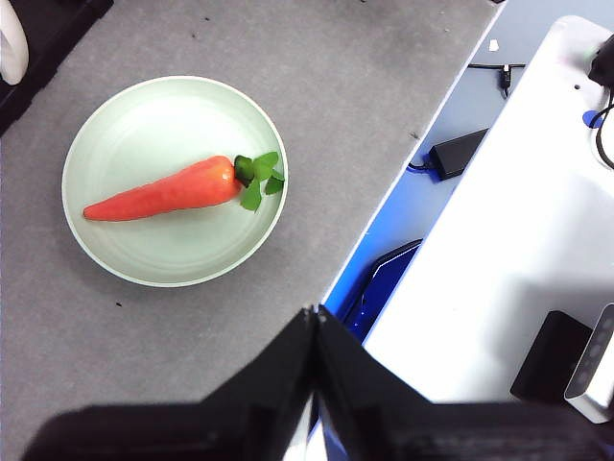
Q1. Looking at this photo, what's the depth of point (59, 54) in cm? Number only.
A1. 43.7

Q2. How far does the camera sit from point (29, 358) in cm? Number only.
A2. 37.7

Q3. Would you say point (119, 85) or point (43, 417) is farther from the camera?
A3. point (119, 85)

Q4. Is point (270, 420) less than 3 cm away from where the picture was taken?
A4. nope

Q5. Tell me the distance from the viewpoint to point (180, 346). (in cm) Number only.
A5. 38.2

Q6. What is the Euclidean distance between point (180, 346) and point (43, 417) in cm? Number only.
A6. 12.5

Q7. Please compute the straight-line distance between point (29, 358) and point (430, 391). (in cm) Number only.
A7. 34.6

